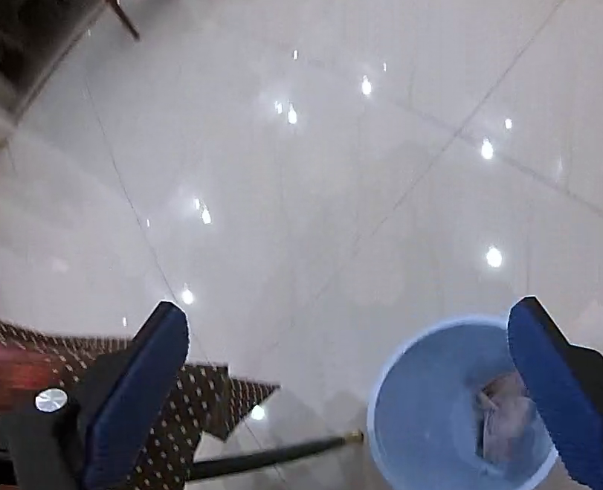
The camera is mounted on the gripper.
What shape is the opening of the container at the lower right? Its opening is round.
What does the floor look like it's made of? It seems to be made of polished, glossy tiles.
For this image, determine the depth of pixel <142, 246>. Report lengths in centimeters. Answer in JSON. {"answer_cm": 151.4}
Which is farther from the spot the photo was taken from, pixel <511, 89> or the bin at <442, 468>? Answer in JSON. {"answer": "pixel <511, 89>"}
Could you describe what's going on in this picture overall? The camera looks down at a shiny, pale tiled floor that reflects many small lights, with two dark blue gripper fingers at the edges. A light blue container with something crumpled inside stands at the lower right. At the lower left there is dark fabric with a pattern of pale dots, and a dark rod with a brass-coloured tip lies nearby.
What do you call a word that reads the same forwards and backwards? A palindrome
